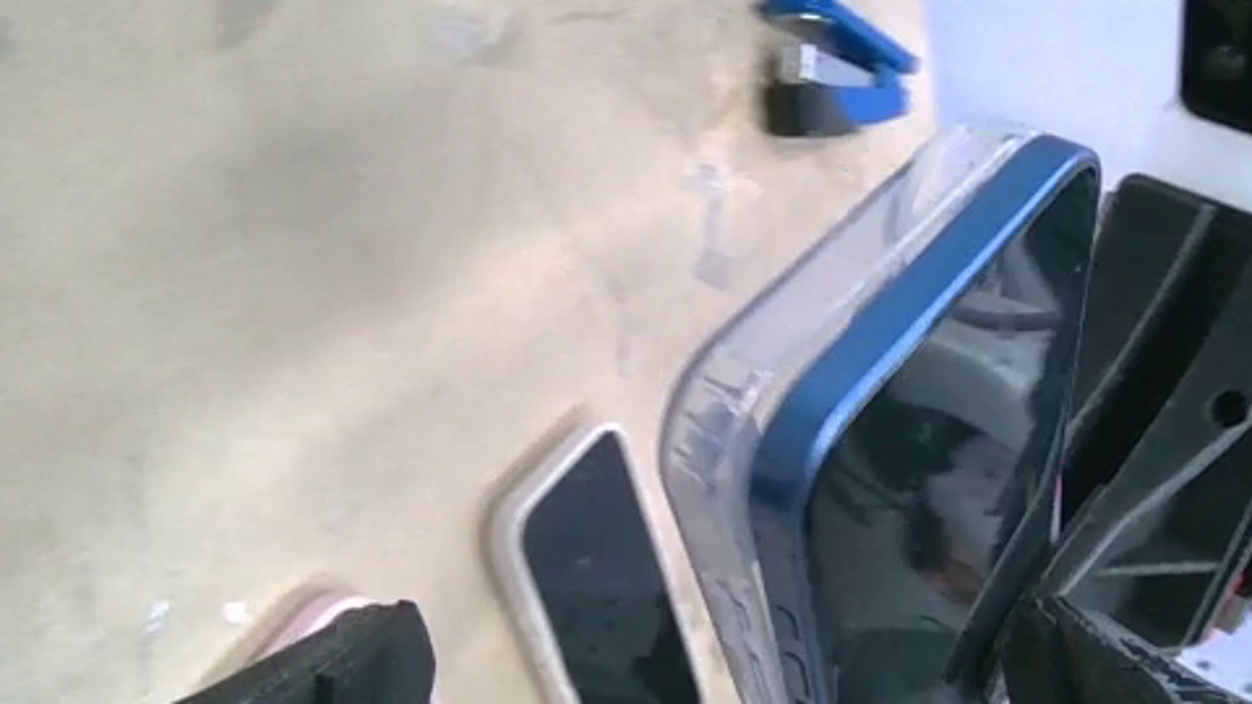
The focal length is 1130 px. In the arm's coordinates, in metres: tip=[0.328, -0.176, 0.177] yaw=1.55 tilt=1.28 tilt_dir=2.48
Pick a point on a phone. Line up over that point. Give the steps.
Phone: at (968, 454)
Going straight down, the gripper lands at: (722, 622)
Offset right in the picture: about 0.023 m
Offset up in the picture: about 0.022 m
Picture right, in the arm's axes = (cos(yaw), sin(yaw)) = (cos(1.55), sin(1.55)) = (0.021, 1.000)
Picture up, in the arm's axes = (-sin(yaw), cos(yaw)) = (-1.000, 0.021)
Move = offset right * picture right + offset up * picture up = 0.023 * (0.021, 1.000) + 0.022 * (-1.000, 0.021) = (-0.022, 0.023) m
New position = tip + move = (0.328, -0.176) + (-0.022, 0.023) = (0.306, -0.153) m
Distance to move = sqrt((-0.022)^2 + 0.023^2) = 0.032 m
Lined up before moving (within 0.02 m)? 0.032 >= 0.02, so no
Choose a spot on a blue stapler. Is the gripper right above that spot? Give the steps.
Blue stapler: at (835, 95)
Going straight down, the gripper lands at: (722, 622)
Offset right in the picture: about 0.367 m
Offset up in the picture: about 0.211 m
Picture right, in the arm's axes = (cos(yaw), sin(yaw)) = (cos(1.55), sin(1.55)) = (0.021, 1.000)
Picture up, in the arm's axes = (-sin(yaw), cos(yaw)) = (-1.000, 0.021)
Move = offset right * picture right + offset up * picture up = 0.367 * (0.021, 1.000) + 0.211 * (-1.000, 0.021) = (-0.203, 0.371) m
New position = tip + move = (0.328, -0.176) + (-0.203, 0.371) = (0.125, 0.195) m
Distance to move = sqrt((-0.203)^2 + 0.371^2) = 0.423 m
Lined up (within 0.02 m)? 0.423 >= 0.02, so no
